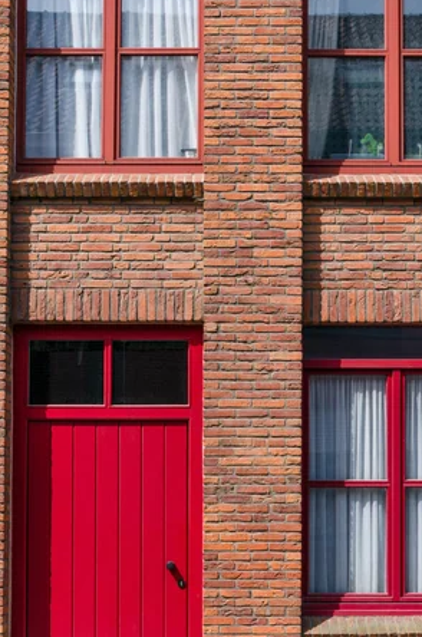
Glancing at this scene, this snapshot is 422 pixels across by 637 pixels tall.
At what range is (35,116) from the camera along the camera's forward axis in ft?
28.9

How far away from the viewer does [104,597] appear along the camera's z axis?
835cm

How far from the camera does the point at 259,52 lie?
8440 mm

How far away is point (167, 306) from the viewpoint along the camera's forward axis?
328 inches

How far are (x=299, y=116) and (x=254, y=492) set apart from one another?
2994 mm

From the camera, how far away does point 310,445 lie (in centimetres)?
855

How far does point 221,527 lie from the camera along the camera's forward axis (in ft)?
26.8

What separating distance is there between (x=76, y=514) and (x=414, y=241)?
11.4 feet

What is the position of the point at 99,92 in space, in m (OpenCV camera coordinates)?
(-0.92, -1.88, 8.81)

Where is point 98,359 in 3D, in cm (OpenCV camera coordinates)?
(-91, 33, 852)

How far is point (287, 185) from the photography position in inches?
329

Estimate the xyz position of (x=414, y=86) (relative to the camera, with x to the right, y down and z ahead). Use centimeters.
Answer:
(169, -193, 875)

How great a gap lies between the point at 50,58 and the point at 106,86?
54cm

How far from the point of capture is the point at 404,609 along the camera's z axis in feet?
27.4

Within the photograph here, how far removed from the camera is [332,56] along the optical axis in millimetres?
8729

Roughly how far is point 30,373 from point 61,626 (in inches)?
79.5

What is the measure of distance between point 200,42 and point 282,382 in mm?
2895

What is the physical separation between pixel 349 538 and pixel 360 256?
2.29 m
